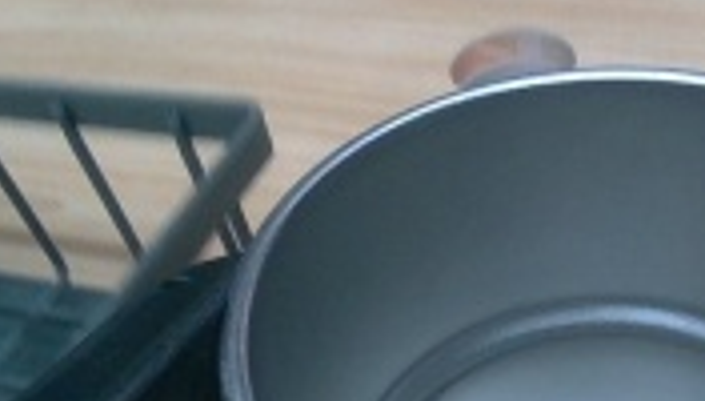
How far from the camera would you say point (510, 98) is?
A) 10.4cm
B) 36.1cm
C) 19.4cm
D) 67.3cm
Answer: A
How far from the camera would you say point (306, 38) is?
A) 39.2cm
B) 11.2cm
C) 73.2cm
D) 21.0cm
Answer: A
How far from the camera would you say point (606, 10) is?
A) 142.8cm
B) 36.0cm
C) 90.2cm
D) 57.0cm
Answer: B
How far from the camera would you say point (322, 102) is?
A) 19.3cm
B) 115.9cm
C) 63.8cm
D) 35.1cm
Answer: D
How far from the camera would you say point (514, 374) is?
A) 23.1cm
B) 12.4cm
Answer: B
How far from the camera would you say point (362, 54) is?
A) 26.3cm
B) 37.2cm
C) 18.6cm
D) 13.1cm
Answer: B
Find the real distance, not the image one, between point (362, 54) and point (510, 98).
A) 14.5cm
B) 27.2cm
C) 7.7cm
Answer: B
